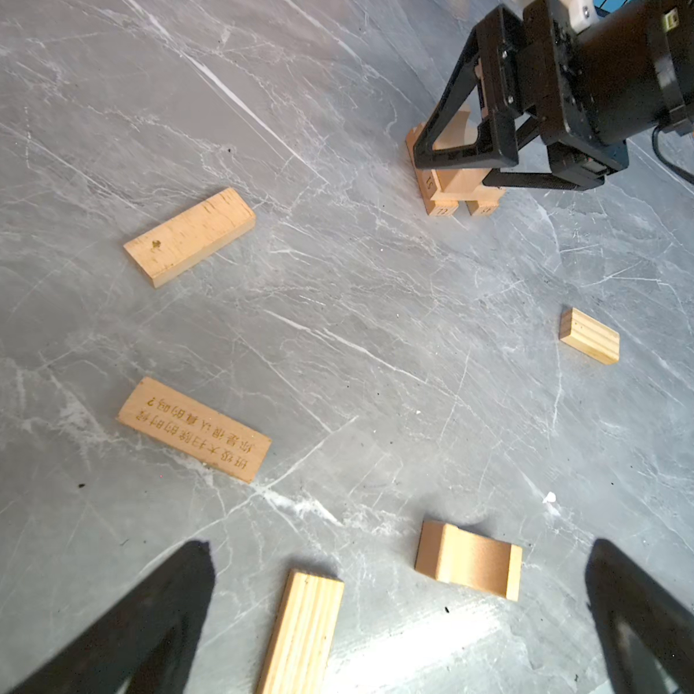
(1) How much should the hand move in the plane perpendicular to the gripper's axis to point right at the grooved slab near x=299, y=644 in cm? Roughly is fine.
Solution: Left by 5 cm, then down by 14 cm.
(2) With respect to the gripper, is the tan wood block near x=161, y=413 located on the left or on the right?
Solution: Left.
(3) how far ahead of the gripper tips is the tan wood block near x=161, y=413 along its axis
I need it in cm. Roughly is fine.
Solution: Approximately 11 cm.
(4) What is the projected distance from the fingertips to the grooved slab near x=299, y=644 along the approach direction in cm? Roughly is fine.
Solution: Approximately 5 cm.
